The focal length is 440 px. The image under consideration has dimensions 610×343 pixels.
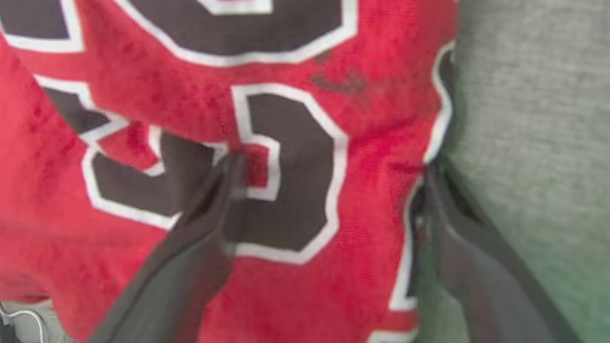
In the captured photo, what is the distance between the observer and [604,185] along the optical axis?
7.2cm

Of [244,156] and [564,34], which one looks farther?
[244,156]

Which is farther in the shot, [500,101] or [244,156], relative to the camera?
[244,156]

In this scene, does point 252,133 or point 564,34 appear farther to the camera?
point 252,133

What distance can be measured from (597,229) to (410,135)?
0.123 feet

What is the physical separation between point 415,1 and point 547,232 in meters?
0.049

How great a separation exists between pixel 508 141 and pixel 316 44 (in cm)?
4.1

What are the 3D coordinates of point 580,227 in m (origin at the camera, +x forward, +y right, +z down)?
(0.075, 0.050, 0.010)

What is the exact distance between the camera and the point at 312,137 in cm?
9.1

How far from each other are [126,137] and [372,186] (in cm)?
5.9

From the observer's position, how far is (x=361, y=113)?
0.084 metres

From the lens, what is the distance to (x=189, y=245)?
0.260 ft

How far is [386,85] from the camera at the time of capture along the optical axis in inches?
3.12

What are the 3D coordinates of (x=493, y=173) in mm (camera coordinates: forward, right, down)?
(83, 37, 0)

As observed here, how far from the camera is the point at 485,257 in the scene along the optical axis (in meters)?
0.073

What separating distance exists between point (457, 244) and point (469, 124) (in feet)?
0.080

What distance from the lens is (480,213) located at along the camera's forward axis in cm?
8.2

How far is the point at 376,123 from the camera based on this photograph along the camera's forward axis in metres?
0.085

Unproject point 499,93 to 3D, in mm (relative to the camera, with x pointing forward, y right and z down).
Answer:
(80, 37, -15)

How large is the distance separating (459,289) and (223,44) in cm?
6.4

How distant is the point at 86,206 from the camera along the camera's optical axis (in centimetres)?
12.0
